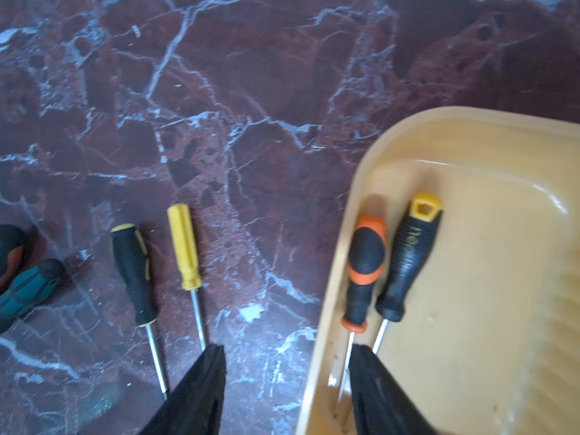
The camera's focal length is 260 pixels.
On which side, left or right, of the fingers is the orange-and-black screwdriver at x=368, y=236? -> For the orange-and-black screwdriver at x=368, y=236, it's right.
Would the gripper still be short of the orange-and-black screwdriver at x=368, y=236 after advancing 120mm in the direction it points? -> nope
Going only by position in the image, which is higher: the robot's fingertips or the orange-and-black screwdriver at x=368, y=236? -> In the image, the orange-and-black screwdriver at x=368, y=236 appears higher than the robot's fingertips.
